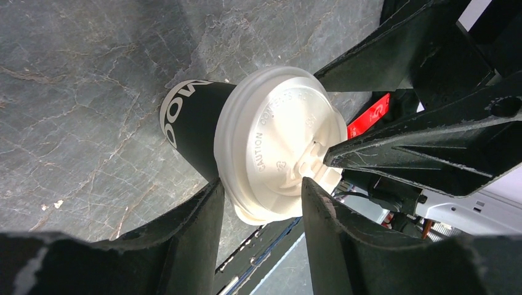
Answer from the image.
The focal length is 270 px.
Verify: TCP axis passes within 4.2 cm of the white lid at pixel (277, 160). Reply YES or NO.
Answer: YES
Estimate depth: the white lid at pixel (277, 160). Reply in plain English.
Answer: In this image, the depth of the white lid at pixel (277, 160) is roughly 13.9 cm.
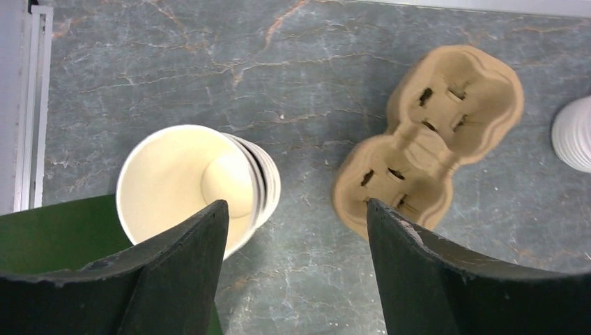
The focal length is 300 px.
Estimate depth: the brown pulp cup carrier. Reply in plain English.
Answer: In this image, the depth of the brown pulp cup carrier is roughly 29.5 cm.
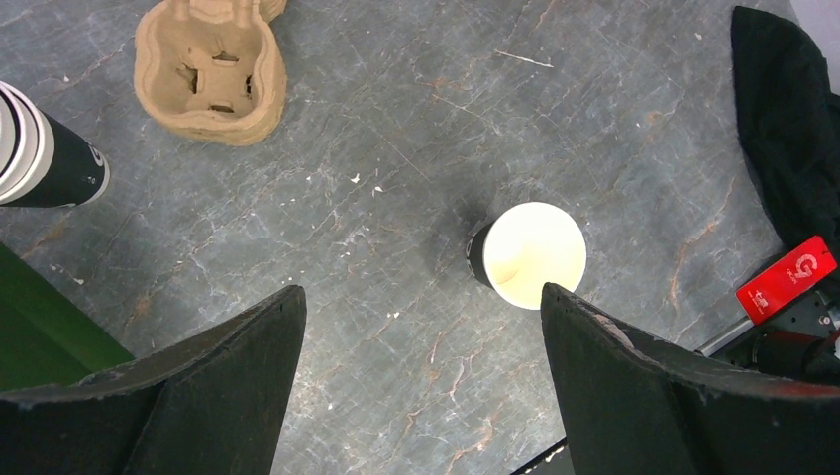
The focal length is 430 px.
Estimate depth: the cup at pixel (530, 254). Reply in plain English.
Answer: In this image, the depth of the cup at pixel (530, 254) is roughly 35.8 cm.
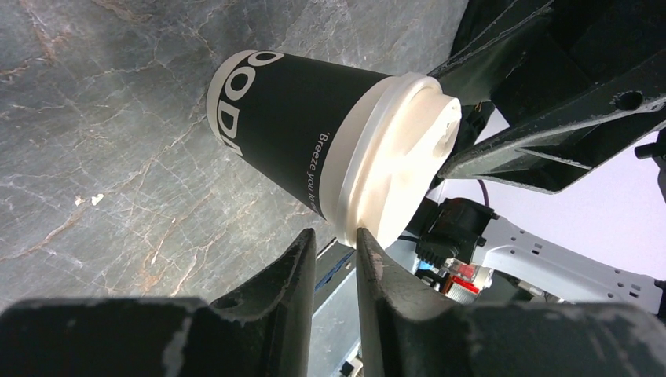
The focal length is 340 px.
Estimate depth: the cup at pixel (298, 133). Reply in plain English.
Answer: In this image, the depth of the cup at pixel (298, 133) is roughly 14.7 cm.
